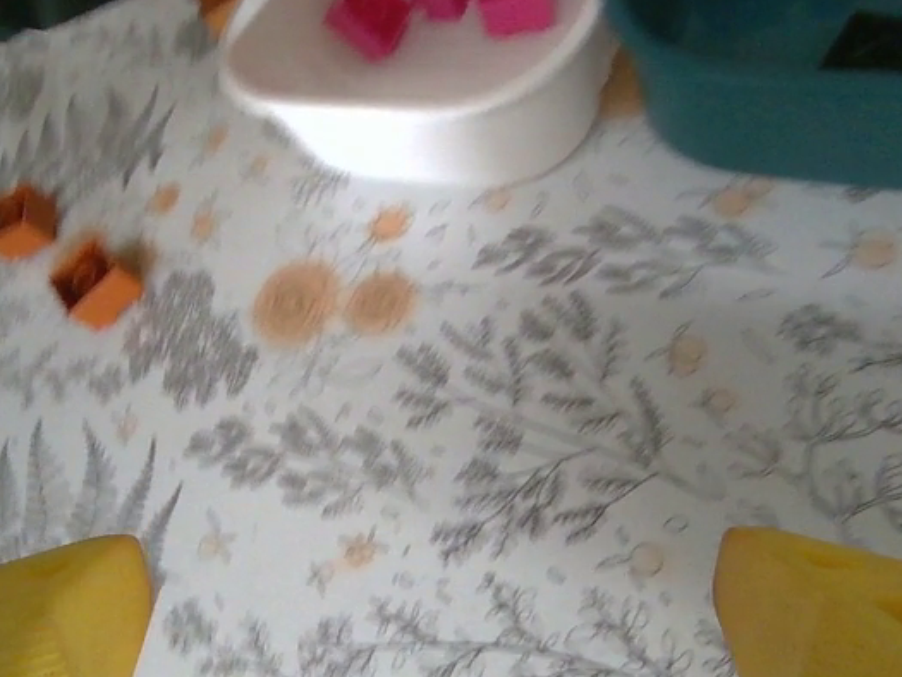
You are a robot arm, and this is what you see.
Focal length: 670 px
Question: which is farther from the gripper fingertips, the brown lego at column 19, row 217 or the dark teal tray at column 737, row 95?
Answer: brown lego

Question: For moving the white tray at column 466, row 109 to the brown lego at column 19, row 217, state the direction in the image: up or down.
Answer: down

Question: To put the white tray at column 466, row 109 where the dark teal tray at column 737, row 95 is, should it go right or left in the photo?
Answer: right

